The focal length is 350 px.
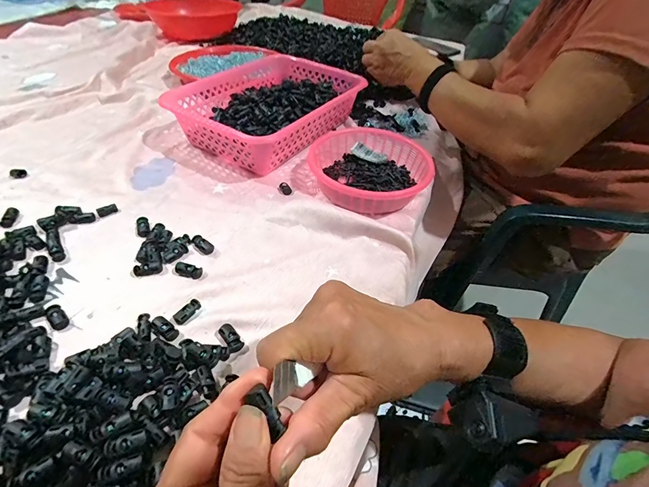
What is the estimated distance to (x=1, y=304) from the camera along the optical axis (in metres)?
0.326

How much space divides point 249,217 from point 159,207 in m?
0.117

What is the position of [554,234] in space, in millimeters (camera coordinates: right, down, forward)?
(345, -14, 524)

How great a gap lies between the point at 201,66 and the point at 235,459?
774 mm

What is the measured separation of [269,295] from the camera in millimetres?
368

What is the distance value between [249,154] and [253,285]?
7.86 inches

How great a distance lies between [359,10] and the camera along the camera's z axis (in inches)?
49.31

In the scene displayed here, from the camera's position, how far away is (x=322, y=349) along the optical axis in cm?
19.2

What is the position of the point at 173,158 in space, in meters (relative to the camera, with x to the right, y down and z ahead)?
(-0.228, -0.128, 0.528)

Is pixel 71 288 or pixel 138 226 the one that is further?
pixel 138 226

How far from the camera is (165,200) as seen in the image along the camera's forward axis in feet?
1.497

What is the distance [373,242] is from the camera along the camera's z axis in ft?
1.399

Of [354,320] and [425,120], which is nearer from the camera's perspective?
[354,320]

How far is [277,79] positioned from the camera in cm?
66.3

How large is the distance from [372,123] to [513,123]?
0.245m

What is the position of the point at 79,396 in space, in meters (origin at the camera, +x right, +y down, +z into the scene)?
(-0.186, 0.116, 0.265)

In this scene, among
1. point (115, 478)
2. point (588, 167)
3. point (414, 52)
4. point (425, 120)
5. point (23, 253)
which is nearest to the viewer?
point (115, 478)

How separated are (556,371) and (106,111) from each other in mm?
734

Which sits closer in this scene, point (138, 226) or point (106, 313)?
point (106, 313)

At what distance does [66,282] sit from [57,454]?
18.0cm

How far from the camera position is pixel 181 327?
33.2 cm

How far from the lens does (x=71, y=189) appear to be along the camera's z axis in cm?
45.7

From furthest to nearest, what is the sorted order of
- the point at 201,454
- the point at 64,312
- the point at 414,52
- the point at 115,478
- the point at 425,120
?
the point at 425,120, the point at 414,52, the point at 64,312, the point at 115,478, the point at 201,454
